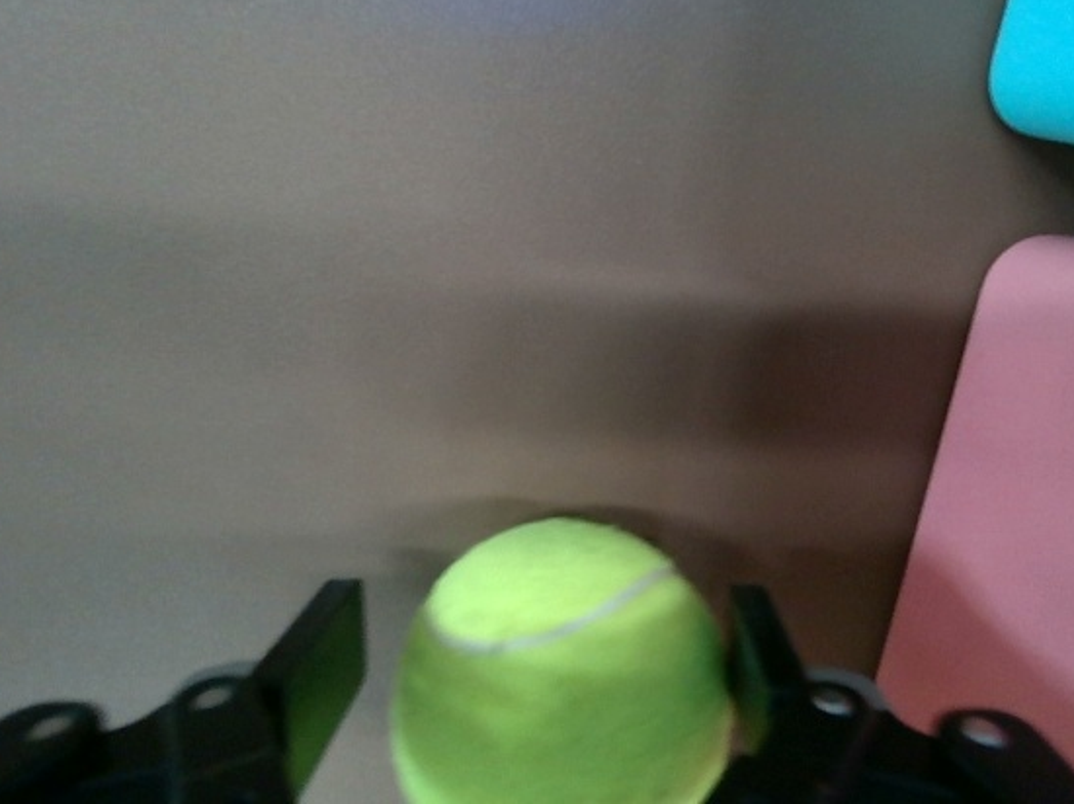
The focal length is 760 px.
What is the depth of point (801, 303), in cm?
15.8
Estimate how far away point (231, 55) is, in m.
0.135
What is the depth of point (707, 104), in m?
0.145
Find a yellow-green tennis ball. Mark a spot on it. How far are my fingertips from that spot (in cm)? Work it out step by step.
Where the fingertips would meet: pixel (550, 613), depth ≈ 16.4 cm
Yellow-green tennis ball: pixel (559, 678), depth ≈ 12.7 cm
Forward = object depth − fingertip depth = 12.7 − 16.4 = -3.7 cm
Right of the fingertips ≈ 0.4 cm
Down from the fingertips ≈ -0.2 cm
Straight-line distance = √(forward² + right² + down²) = √((-3.7)² + 0.4² + (-0.2)²) = 3.7 cm
